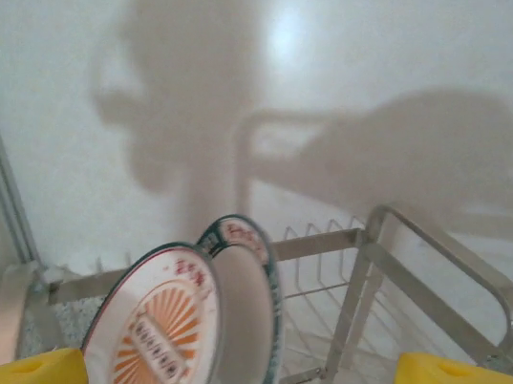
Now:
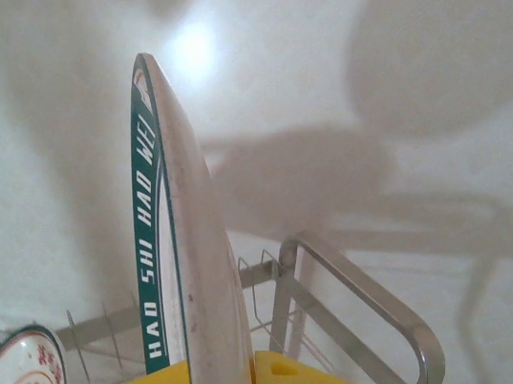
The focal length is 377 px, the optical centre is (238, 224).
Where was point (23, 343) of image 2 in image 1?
[161, 258]
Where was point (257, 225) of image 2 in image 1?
[343, 197]
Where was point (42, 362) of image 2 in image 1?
[180, 272]
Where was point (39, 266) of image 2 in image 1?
[131, 220]
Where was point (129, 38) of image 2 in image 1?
[252, 13]
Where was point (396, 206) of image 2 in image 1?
[487, 189]
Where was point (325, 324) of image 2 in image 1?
[407, 288]
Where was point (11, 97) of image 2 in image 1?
[136, 63]
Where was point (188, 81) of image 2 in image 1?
[300, 55]
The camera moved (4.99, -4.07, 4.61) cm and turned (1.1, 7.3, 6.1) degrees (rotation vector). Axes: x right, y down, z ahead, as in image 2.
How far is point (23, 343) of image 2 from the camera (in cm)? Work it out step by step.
In image 1: (161, 258)
Lens distortion: small
Corrected for the turn = (161, 258) rotated by (-1.1, -7.3, -6.1) degrees = (114, 278)
Disparity in x = 114 - 23 = 91 px
Pixels from centre = 114 - 238 = -124 px
Depth = (focal length × move right - pixels from centre × move ahead) / disparity = (377 × 4.99 - (-124) × 4.61) / 91 = (1881.23 - (-571.64)) / 91 = 2452.87 / 91 = 27.0 cm
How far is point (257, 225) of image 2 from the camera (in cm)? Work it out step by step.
In image 1: (343, 197)
Lens distortion: small
Corrected for the turn = (343, 197) rotated by (-1.1, -7.3, -6.1) degrees = (290, 197)
Disparity in x = 290 - 257 = 33 px
Pixels from centre = 290 - 238 = 52 px
Depth = (focal length × move right - pixels from centre × move ahead) / disparity = (377 × 4.99 - 52 × 4.61) / 33 = (1881.23 - 239.72) / 33 = 1641.51 / 33 = 49.7 cm
